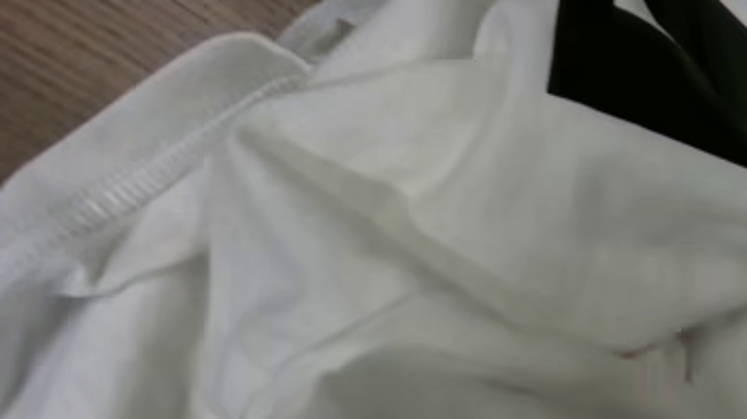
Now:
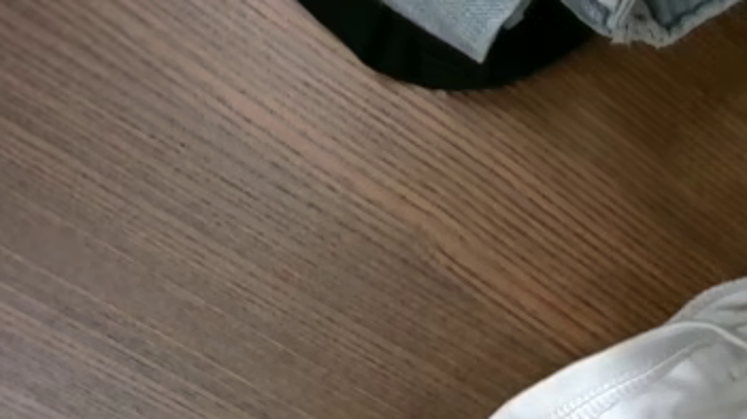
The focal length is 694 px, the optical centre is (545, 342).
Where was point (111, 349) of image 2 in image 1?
out of view
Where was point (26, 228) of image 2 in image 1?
out of view
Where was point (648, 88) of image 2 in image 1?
out of view
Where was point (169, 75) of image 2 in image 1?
out of view
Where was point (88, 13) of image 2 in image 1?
out of view
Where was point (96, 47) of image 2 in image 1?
out of view
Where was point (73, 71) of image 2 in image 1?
out of view
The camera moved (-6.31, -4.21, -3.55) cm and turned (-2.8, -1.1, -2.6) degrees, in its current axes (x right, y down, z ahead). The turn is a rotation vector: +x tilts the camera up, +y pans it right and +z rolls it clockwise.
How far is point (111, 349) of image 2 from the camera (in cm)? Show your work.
Same point in image 1: out of view, so can't triangulate
Depth ≈ 19.9 cm
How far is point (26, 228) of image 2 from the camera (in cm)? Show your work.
Same point in image 1: out of view, so can't triangulate
Depth ≈ 19.2 cm
